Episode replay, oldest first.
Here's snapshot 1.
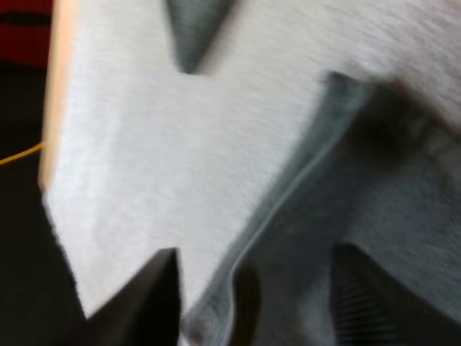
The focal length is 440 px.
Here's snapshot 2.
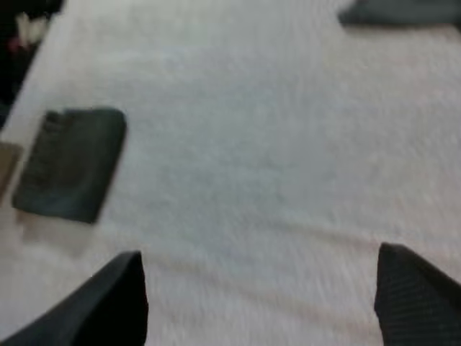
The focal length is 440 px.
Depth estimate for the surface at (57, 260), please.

Looks like 0.500 metres.

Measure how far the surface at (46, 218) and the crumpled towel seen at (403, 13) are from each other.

Straight line: 0.450 metres.

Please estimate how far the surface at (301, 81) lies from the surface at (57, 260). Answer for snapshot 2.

Approximately 0.334 metres.

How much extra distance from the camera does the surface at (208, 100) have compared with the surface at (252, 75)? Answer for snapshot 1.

Approximately 0.028 metres.

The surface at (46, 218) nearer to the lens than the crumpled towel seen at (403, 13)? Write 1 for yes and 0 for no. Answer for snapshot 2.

0

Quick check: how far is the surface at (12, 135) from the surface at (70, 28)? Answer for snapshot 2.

Looks like 0.178 metres.

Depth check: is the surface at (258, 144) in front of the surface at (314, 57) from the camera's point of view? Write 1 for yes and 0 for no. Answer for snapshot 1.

0

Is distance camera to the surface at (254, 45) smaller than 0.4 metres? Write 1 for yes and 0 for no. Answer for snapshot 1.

1

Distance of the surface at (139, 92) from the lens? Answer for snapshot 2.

It's roughly 0.533 metres from the lens.

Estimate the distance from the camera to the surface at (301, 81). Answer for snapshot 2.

The surface at (301, 81) sits about 0.446 metres away.

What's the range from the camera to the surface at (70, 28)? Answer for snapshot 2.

It's about 0.652 metres away.

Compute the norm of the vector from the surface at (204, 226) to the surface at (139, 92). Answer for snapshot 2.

~0.201 metres

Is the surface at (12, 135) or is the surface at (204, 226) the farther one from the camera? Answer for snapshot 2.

The surface at (12, 135) is deeper.

